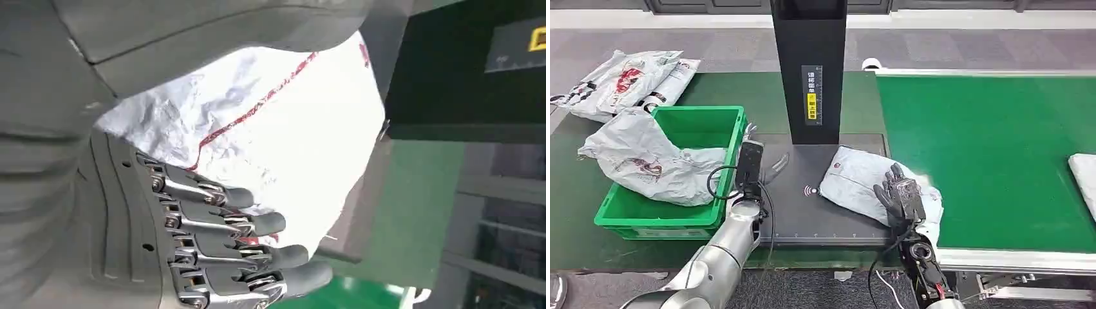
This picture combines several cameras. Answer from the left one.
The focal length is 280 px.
What depth would a depth sensor at the camera report for point (391, 116)? Give it in cm. -> 31.1
